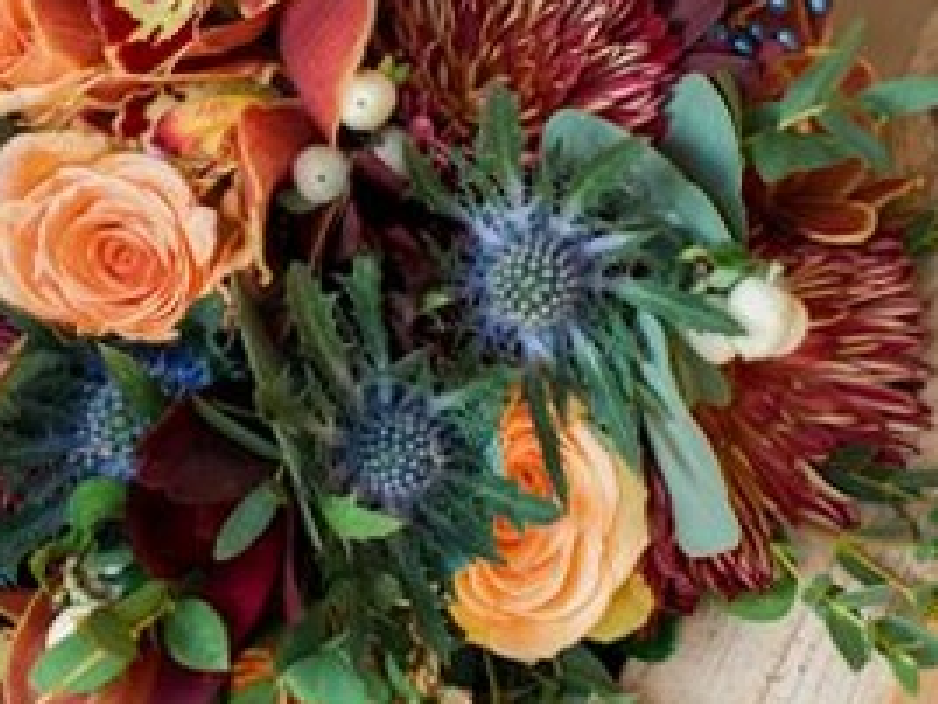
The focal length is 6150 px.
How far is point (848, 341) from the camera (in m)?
1.341
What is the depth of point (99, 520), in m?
1.341
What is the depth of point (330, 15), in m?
1.344
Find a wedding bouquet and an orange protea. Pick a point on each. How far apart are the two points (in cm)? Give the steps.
Wedding bouquet: pixel (92, 478), depth ≈ 135.3 cm
Orange protea: pixel (806, 408), depth ≈ 134.2 cm
Offset in the image plane ≈ 15.7 cm
Depth offset = 135.3 - 134.2 = 1.1 cm
Total distance = sqrt(offset in the image plane^2 + depth offset^2) = sqrt(15.7^2 + 1.1^2) = 15.7 cm
